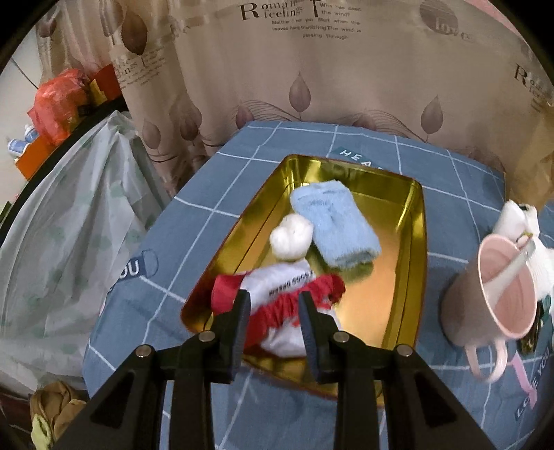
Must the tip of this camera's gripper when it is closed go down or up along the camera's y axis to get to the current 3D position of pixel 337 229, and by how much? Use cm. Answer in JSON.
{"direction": "up", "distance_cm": 4.3}

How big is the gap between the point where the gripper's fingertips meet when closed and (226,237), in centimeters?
8.2

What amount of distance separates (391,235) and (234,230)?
0.176 meters

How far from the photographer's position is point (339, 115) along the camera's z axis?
1.230ft

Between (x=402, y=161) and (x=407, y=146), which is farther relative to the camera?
(x=407, y=146)

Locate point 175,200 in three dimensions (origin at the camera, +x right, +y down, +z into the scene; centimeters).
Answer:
(-15.0, -5.8, 29.8)

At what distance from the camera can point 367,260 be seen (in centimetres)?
19.5

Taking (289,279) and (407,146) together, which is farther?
(407,146)

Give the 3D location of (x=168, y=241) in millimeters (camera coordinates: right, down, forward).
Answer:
(-140, 3, 260)

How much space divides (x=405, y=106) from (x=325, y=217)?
32.9cm

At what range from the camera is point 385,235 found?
223mm

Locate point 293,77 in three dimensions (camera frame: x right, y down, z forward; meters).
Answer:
(0.042, -0.326, 0.338)

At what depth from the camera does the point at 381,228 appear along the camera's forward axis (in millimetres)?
229

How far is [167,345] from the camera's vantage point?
0.182m

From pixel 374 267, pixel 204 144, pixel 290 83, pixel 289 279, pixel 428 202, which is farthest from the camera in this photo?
pixel 204 144

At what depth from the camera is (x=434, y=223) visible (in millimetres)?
220

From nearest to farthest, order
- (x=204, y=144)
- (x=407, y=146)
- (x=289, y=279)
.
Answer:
1. (x=289, y=279)
2. (x=407, y=146)
3. (x=204, y=144)

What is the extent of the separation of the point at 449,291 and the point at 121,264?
0.757 m

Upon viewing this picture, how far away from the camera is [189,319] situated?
0.524ft

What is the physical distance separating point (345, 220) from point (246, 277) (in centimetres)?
11.0

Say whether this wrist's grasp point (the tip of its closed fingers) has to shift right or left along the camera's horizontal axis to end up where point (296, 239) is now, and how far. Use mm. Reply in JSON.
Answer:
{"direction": "right", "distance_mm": 22}

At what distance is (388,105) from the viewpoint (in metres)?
0.314

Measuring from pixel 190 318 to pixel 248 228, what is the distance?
0.351 ft

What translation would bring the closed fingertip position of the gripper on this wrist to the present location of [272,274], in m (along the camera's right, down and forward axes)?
(0.000, -0.005, 0.048)

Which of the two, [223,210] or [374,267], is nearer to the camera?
[374,267]

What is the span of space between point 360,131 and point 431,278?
1.040 feet

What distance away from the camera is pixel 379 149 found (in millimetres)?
325
